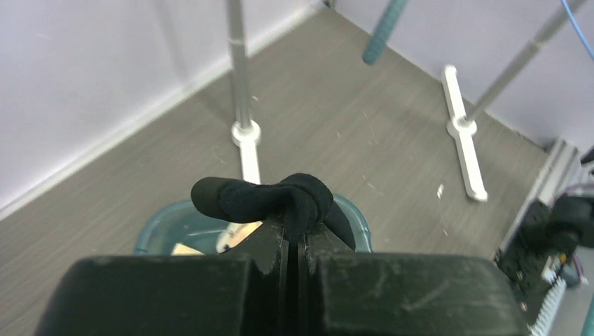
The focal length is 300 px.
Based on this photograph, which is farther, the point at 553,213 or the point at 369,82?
the point at 369,82

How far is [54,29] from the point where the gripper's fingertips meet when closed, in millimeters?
496

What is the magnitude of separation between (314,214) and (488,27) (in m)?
0.79

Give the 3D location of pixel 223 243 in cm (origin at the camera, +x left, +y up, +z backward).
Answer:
(12.2, -12.4, -50.7)

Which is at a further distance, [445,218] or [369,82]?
[369,82]

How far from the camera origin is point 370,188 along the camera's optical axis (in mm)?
628

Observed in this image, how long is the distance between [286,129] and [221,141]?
5.59 inches

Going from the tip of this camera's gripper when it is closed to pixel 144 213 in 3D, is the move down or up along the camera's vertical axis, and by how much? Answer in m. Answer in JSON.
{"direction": "down", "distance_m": 0.062}

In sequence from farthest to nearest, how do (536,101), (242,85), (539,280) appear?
(536,101)
(539,280)
(242,85)

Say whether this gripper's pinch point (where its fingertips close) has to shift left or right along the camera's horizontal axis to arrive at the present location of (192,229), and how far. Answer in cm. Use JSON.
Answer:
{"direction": "left", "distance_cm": 18.1}

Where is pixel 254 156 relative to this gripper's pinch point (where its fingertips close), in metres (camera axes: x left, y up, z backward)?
(0.083, 0.045, -0.463)

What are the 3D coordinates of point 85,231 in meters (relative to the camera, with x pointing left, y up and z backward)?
(0.376, -0.109, -0.532)

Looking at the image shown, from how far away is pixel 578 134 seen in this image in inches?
27.64

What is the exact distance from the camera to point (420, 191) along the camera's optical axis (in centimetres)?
63.6

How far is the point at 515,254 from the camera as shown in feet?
1.91

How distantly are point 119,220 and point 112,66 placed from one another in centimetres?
27.7

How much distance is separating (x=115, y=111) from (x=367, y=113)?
0.54 meters

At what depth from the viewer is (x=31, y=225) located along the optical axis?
1.731ft

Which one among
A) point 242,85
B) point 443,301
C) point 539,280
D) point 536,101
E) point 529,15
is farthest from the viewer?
point 536,101

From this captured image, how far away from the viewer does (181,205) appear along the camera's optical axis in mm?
485

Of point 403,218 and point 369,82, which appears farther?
point 369,82

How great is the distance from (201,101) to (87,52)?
0.777ft

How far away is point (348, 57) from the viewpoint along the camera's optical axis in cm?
79.8

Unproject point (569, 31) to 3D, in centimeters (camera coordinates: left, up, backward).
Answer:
(-54.0, 27.4, -59.6)

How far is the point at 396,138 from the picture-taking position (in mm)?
692

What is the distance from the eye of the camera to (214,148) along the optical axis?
63.3cm

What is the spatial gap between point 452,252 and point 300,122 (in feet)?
1.34
